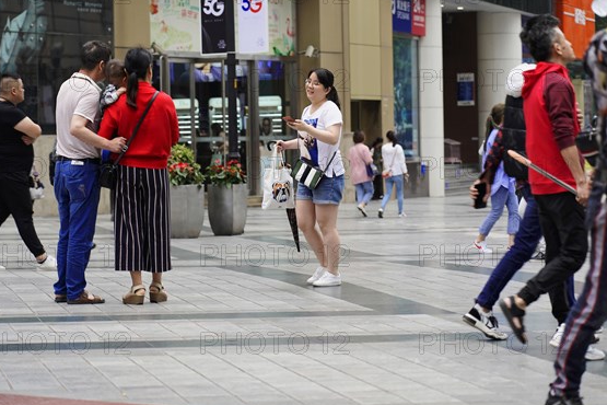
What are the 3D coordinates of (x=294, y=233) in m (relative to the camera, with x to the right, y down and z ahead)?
(-0.08, 0.30, 12.45)

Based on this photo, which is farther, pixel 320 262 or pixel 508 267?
pixel 320 262

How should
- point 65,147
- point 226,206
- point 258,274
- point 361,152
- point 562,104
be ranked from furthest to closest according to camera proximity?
point 361,152
point 226,206
point 258,274
point 65,147
point 562,104

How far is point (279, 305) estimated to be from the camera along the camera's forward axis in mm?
9699

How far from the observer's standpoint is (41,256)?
41.7 ft

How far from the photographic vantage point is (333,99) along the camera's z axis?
36.1 feet

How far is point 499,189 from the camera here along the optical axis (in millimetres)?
14681

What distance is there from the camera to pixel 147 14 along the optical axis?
84.7 ft

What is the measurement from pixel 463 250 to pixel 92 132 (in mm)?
7132

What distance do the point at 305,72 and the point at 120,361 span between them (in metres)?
22.8

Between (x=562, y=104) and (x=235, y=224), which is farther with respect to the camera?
(x=235, y=224)

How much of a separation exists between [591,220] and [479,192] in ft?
8.36

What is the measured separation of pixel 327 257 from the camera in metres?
11.1

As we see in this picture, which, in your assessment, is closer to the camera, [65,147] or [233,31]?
[65,147]

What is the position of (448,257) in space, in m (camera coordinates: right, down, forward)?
(1.60, 0.61, 14.26)

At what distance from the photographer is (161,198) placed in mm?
9605

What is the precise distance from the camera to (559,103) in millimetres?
6834

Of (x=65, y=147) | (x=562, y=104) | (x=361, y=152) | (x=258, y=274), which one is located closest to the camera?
(x=562, y=104)

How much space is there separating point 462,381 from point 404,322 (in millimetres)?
2224

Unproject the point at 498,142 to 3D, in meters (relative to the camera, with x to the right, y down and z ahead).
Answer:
(1.22, -0.37, 8.07)

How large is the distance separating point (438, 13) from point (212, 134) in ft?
34.1

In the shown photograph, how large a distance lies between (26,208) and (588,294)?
8141 mm

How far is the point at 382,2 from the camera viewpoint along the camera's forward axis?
3223 centimetres
